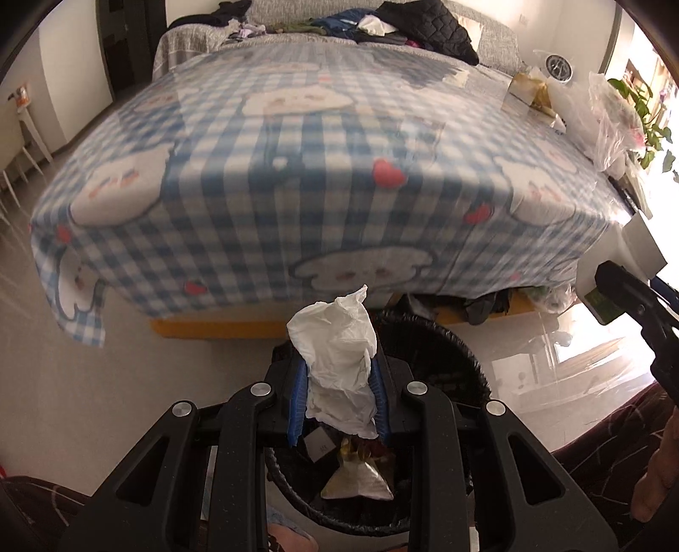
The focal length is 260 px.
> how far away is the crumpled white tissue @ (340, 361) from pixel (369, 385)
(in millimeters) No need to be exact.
15 mm
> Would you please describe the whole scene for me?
A black gripper holds a crumpled white piece of paper or tissue above a bin with a black liner. Behind it is a wide surface covered with a blue and white checked cloth with cartoon faces, and dark clothes are piled at the far end. The floor is pale and shiny, and there are plastic bags and a green plant on the right.
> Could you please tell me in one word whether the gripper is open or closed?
Closed
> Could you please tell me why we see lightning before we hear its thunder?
We see lightning first because light travels much faster than sound.
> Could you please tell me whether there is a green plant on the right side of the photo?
Yes, there are green leaves on the right side of the photo.
